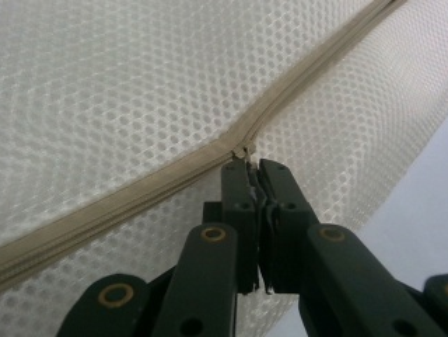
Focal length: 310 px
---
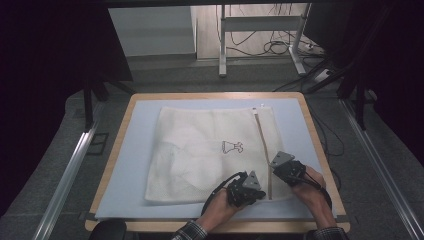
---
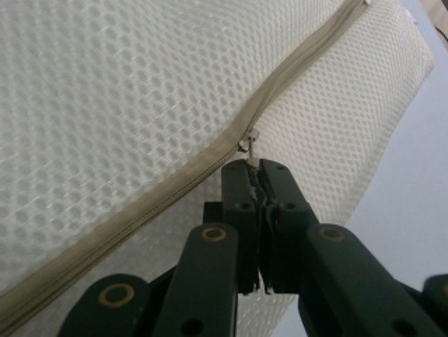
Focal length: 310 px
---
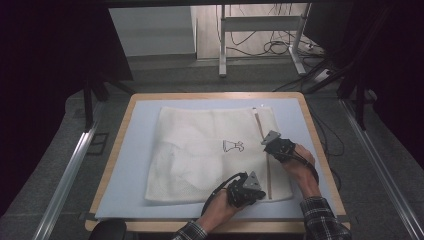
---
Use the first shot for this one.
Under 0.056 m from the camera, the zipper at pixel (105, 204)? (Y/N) N
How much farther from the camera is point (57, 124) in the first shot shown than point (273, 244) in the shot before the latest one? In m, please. 0.025 m
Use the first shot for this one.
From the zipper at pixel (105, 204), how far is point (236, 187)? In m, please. 0.035 m
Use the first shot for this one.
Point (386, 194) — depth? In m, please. 0.153 m
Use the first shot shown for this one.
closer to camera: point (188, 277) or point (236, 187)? Point (188, 277)
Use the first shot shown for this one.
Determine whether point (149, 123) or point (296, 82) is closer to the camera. Point (149, 123)
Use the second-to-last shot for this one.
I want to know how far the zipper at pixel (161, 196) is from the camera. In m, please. 0.094 m
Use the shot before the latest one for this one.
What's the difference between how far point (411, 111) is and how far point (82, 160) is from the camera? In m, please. 0.115 m
